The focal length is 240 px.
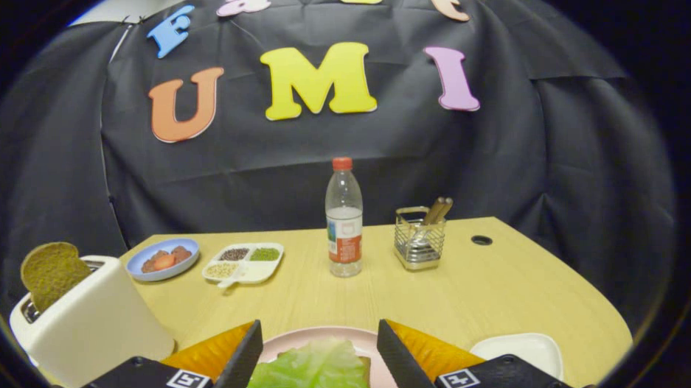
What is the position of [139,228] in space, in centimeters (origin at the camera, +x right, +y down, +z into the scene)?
(-82.6, 12.9, 67.3)

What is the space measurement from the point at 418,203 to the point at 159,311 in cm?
82.1

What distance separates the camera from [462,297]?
31.9cm

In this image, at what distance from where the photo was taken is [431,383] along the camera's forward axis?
0.058 metres

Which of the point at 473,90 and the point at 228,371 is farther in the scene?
the point at 473,90

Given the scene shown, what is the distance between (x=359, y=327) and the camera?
0.286 meters

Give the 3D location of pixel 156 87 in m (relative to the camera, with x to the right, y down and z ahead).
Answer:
(-0.704, -0.517, 0.597)

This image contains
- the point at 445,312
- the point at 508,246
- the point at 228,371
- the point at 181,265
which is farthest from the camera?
the point at 508,246

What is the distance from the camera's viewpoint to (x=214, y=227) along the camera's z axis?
749 mm

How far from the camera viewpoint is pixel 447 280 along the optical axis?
37.5cm

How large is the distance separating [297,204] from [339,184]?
1.324 ft

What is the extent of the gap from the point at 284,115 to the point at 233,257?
0.518m

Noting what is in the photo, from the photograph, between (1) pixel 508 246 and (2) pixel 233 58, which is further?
(2) pixel 233 58

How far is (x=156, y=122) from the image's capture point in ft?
2.072

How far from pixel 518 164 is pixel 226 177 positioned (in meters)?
1.060

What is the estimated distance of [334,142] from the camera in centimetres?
74.5

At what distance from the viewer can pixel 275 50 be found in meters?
0.654

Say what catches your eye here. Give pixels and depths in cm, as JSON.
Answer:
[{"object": "cutlery caddy", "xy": [419, 239], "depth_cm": 41.3}]
